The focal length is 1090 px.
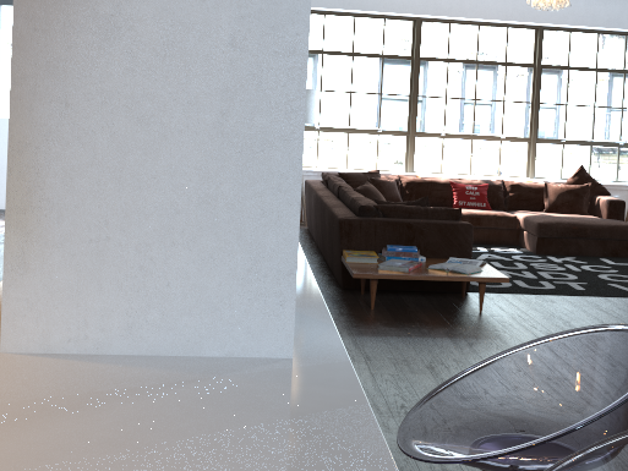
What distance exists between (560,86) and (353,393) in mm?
11977

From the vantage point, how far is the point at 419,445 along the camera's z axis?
1980 millimetres

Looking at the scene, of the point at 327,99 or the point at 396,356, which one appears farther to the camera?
the point at 327,99

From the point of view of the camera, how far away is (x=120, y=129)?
2.27 metres

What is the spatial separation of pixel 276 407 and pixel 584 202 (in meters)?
10.5

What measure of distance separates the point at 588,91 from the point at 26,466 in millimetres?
12677

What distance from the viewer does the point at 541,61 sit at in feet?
44.1

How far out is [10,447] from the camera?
1717 millimetres

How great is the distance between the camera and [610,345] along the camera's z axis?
212 cm

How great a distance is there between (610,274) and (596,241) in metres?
1.24

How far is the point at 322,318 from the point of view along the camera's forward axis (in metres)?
2.80

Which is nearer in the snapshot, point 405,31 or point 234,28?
point 234,28

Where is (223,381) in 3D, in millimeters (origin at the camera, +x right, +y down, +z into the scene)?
(-173, 280, 2149)

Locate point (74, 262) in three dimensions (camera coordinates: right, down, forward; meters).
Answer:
(-0.49, 0.05, 2.30)

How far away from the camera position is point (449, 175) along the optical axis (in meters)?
13.3

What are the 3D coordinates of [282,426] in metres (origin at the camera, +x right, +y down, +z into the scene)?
(-0.05, 0.32, 1.87)

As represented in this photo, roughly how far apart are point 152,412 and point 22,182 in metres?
0.63

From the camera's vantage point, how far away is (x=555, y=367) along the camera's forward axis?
2.20 m

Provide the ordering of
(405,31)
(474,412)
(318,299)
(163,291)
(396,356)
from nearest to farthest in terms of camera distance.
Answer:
(474,412) < (163,291) < (318,299) < (396,356) < (405,31)

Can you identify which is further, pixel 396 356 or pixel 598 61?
pixel 598 61

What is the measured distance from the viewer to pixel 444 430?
210 cm

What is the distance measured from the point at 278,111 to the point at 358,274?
522 cm

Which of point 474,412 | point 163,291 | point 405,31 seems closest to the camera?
point 474,412
